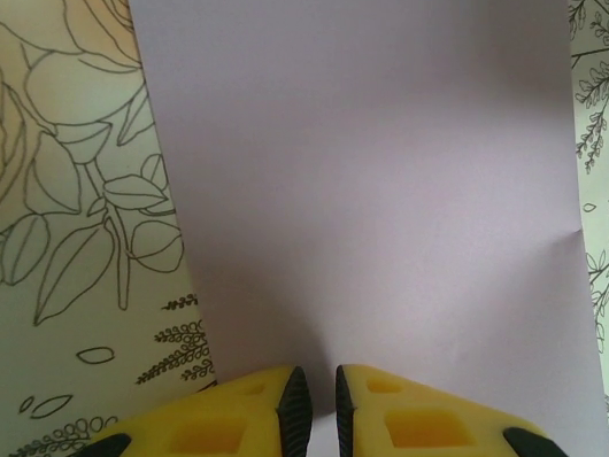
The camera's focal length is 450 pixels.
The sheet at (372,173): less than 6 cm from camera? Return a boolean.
False
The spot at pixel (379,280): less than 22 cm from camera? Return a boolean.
True
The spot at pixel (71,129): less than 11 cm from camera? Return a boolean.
True
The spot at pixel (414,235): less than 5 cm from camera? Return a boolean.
False
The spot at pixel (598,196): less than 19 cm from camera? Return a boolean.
True
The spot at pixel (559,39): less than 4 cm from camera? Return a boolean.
False
